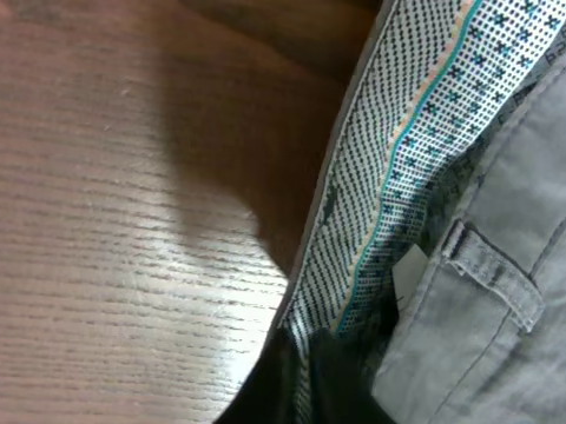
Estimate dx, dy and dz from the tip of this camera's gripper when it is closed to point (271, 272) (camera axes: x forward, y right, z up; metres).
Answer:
(0.032, -0.008, 0.014)

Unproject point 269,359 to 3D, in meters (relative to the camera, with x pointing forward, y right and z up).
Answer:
(0.074, -0.003, -0.029)

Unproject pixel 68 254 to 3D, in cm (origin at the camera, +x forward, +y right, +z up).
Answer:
(12.1, -6.6, -1.3)

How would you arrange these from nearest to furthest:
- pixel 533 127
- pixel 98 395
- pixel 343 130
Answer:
pixel 343 130 → pixel 533 127 → pixel 98 395

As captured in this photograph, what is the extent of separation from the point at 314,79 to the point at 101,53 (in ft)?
0.188

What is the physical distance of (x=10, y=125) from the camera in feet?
0.354

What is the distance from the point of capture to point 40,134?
10.9 cm

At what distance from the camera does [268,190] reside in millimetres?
119

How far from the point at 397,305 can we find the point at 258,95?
80 millimetres

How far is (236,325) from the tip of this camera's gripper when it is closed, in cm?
4.4

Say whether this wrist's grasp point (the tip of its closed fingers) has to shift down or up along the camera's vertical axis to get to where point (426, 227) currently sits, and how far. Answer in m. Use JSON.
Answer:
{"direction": "up", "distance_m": 0.029}

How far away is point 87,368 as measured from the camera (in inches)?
5.31

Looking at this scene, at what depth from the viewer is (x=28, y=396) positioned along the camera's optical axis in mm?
137

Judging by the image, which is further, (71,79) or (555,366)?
(555,366)

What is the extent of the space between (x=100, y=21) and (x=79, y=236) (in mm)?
61

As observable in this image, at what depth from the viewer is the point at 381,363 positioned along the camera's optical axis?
132mm

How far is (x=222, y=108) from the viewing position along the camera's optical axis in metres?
0.110

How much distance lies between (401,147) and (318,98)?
0.028 metres

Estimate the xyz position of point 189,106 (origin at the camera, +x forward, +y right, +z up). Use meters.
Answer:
(0.109, -0.026, 0.030)

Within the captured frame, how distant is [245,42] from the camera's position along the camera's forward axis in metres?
0.105

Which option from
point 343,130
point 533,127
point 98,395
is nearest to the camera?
point 343,130

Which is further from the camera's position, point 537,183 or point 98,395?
point 98,395

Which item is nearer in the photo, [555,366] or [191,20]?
[191,20]

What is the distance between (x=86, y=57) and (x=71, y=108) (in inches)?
0.58

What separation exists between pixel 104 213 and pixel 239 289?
0.048 metres

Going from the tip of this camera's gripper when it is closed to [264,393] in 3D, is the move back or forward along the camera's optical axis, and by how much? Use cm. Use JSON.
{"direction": "back", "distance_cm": 3.3}

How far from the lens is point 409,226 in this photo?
11.5cm
